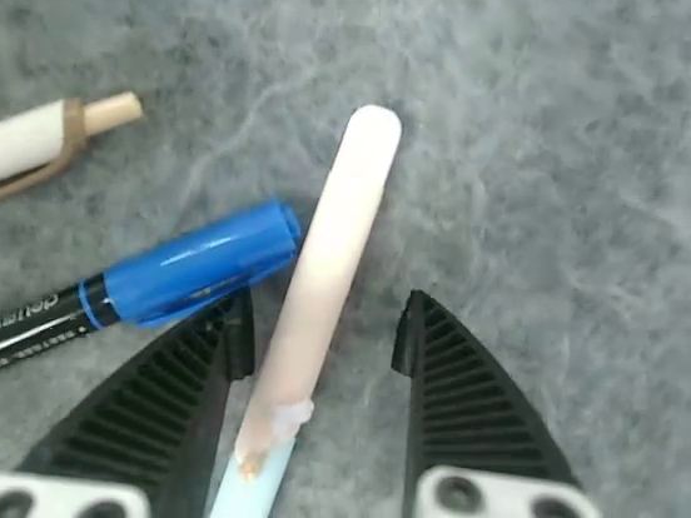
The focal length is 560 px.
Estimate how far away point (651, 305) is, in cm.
13.5
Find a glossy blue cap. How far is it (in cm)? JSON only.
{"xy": [158, 287], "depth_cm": 11.7}
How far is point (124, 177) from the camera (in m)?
0.127
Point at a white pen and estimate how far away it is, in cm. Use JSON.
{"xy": [30, 145], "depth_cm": 11.5}
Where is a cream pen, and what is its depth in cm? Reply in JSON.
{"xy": [281, 404], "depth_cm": 12.3}
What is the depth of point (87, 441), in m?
0.087
